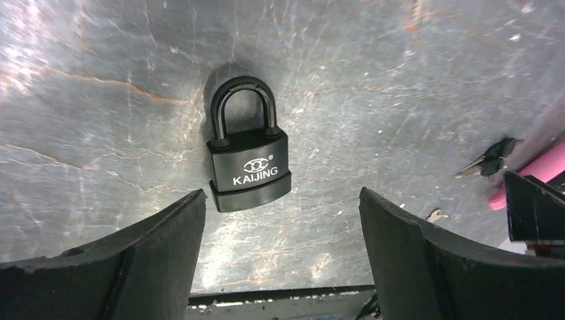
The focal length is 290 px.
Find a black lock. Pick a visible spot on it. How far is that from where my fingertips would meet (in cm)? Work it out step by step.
Where the fingertips would meet: at (283, 196), depth ~ 14.9 cm
Black lock: at (250, 183), depth ~ 19.3 cm
Forward = object depth - fingertip depth = 19.3 - 14.9 = 4.4 cm
Right of the fingertips ~ -2.3 cm
Down from the fingertips ~ -0.4 cm
Straight-line distance = sqrt(forward**2 + right**2 + down**2) = sqrt(4.4**2 + (-2.3)**2 + (-0.4)**2) = 5.0 cm
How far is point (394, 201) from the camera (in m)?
0.340
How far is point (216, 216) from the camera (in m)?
0.235
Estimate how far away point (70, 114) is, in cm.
15.1
